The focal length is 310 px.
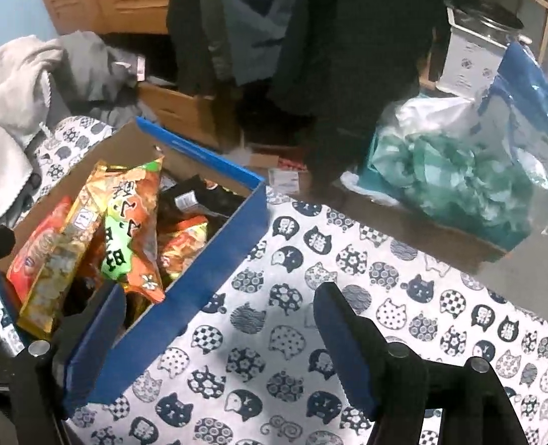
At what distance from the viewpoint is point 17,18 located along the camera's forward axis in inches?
26.33

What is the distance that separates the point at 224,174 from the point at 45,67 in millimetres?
549

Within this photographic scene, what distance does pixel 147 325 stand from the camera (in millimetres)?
261

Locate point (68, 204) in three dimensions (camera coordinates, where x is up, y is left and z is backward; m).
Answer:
(0.021, 0.262, -0.336)

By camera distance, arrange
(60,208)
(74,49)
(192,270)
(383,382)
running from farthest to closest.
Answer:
(74,49)
(60,208)
(192,270)
(383,382)

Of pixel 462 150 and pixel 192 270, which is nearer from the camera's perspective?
pixel 192 270

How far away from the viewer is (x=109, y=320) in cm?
9.2

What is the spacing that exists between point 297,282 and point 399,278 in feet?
0.441

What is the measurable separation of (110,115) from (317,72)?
26.56 inches

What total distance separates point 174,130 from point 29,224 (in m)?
0.768

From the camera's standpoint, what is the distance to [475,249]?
0.500 meters

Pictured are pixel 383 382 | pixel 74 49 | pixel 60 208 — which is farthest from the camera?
pixel 74 49

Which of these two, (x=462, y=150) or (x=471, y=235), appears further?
(x=471, y=235)

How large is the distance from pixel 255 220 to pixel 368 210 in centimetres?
27.2

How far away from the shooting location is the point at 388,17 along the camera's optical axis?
13.29 inches

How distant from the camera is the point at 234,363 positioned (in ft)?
1.040

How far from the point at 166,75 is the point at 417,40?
2.887ft

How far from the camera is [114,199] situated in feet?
0.865

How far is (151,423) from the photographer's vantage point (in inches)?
10.60

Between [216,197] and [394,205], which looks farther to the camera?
[394,205]

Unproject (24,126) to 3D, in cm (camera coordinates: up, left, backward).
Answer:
(19.6, 50.0, -45.9)

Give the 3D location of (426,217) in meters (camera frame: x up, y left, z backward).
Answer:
(0.006, -0.264, -0.489)

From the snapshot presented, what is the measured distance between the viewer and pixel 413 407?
0.061 meters
